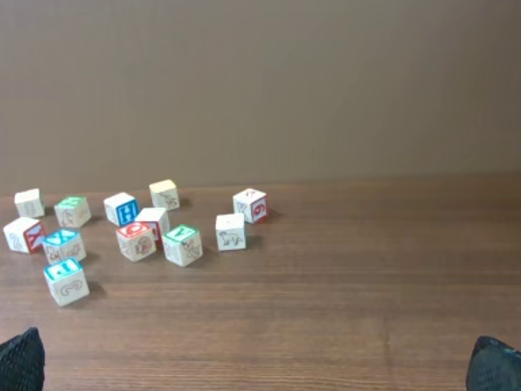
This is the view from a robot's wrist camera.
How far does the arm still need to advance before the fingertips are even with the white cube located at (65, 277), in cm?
26.8 cm or so.
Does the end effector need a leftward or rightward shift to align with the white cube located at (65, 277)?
I'd say left.
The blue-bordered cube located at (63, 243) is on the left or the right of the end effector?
Left, as far as I can tell.
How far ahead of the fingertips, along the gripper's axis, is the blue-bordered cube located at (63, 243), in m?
About 0.328 m along the axis.
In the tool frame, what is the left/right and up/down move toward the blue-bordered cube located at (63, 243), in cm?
The gripper should go 20.7 cm left and 16.7 cm down.
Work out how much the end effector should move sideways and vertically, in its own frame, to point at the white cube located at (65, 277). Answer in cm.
To line the gripper up with the white cube located at (65, 277) in its own frame, it should move 18.0 cm left and 16.9 cm down.
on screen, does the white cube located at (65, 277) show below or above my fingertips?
The white cube located at (65, 277) appears above the fingertips in the frame.
